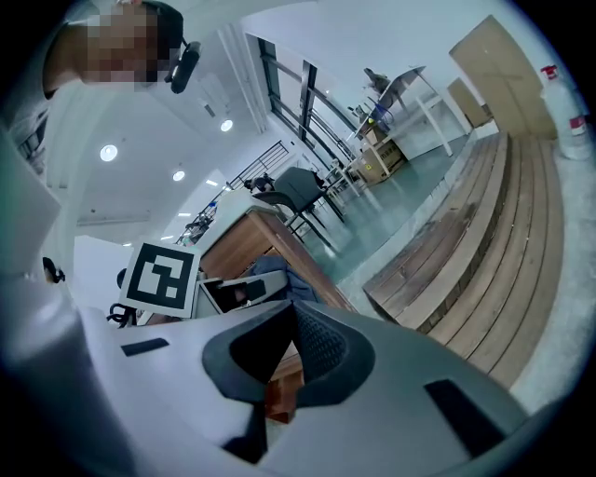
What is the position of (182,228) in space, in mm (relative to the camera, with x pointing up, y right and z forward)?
(242, -4811, 5059)

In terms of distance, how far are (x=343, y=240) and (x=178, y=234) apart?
261.41 inches

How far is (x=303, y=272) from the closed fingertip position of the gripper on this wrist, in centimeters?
14.2

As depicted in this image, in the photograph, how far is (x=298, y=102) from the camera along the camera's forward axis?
3155 mm

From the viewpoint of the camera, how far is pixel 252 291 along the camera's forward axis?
0.522 feet

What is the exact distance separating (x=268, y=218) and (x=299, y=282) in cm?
13.9

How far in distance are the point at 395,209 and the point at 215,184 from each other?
21.307 feet

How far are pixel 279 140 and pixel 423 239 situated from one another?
641.5cm

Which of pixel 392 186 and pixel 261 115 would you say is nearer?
pixel 392 186

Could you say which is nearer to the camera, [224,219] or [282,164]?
[224,219]

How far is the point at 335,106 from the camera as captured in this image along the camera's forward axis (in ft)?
7.91

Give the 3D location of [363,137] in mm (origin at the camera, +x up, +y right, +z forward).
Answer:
(1371, 955, 1647)

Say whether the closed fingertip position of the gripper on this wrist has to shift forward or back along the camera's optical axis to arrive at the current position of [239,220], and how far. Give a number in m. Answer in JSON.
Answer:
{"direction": "forward", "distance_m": 0.127}

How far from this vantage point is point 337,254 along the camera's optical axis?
0.94m

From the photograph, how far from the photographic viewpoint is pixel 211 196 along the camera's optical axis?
5.42m

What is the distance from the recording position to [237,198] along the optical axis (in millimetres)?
228

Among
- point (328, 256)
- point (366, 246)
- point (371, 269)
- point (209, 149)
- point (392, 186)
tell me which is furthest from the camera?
point (209, 149)

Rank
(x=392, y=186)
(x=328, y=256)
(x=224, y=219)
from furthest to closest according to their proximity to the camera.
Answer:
(x=392, y=186) > (x=328, y=256) > (x=224, y=219)

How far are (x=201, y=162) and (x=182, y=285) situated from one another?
254.97 inches

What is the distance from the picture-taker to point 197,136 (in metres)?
3.82

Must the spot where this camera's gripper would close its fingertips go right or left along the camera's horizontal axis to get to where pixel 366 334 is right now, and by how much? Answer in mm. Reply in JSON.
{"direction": "right", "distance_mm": 40}

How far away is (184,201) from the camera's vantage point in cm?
487.1

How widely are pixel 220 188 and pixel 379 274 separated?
652.9 cm

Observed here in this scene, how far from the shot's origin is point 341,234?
1244mm

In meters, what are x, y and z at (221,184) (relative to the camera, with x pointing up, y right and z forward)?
(2.158, -3.261, 5.540)

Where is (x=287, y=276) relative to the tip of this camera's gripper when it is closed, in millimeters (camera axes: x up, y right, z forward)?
(-12, -7, 106)

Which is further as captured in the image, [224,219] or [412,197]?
[412,197]
